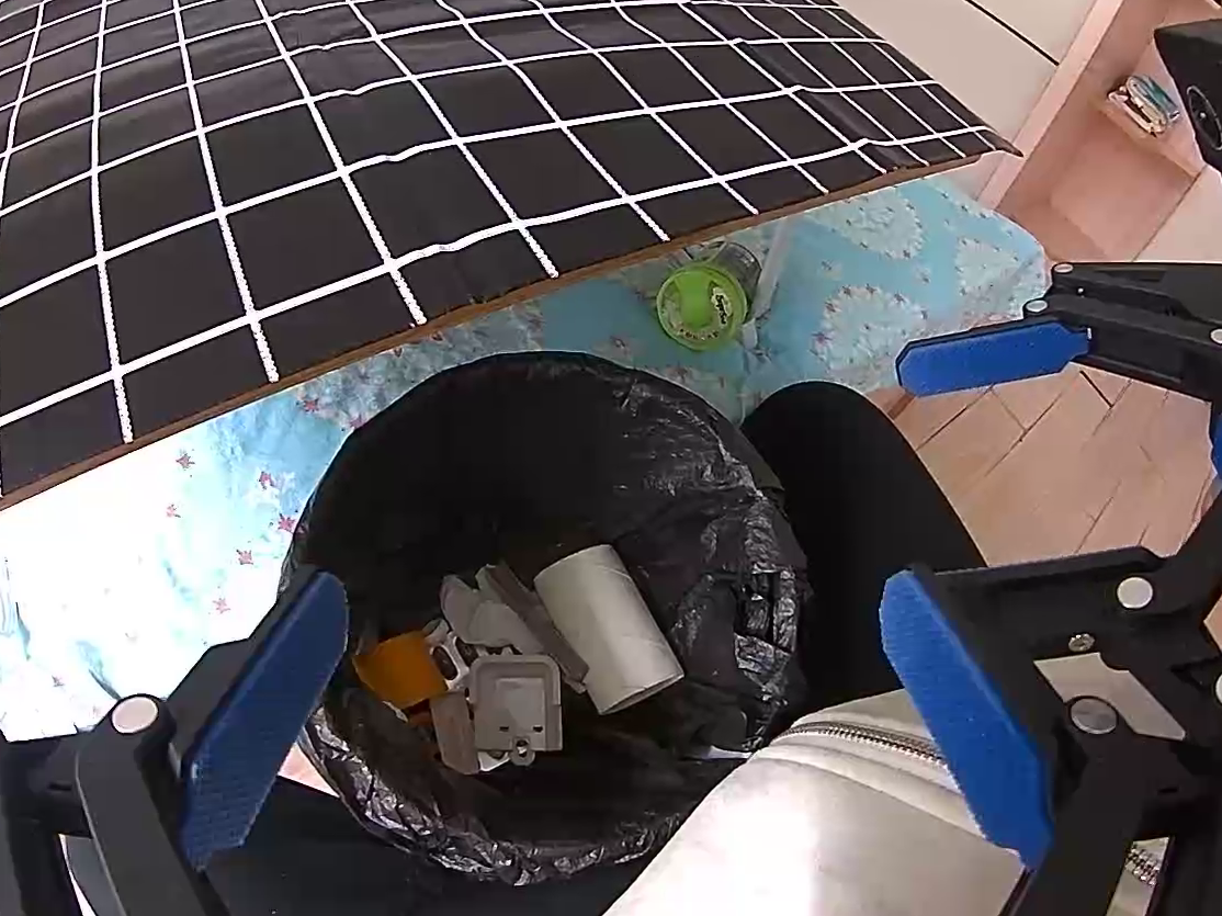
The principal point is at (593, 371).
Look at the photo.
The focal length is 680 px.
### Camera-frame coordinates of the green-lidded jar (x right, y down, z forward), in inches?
(2.7, -2.8, 21.4)

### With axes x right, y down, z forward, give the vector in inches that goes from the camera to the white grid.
(-4.7, -4.7, 9.7)

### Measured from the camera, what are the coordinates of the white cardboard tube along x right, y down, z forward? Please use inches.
(-0.1, 5.6, 15.2)

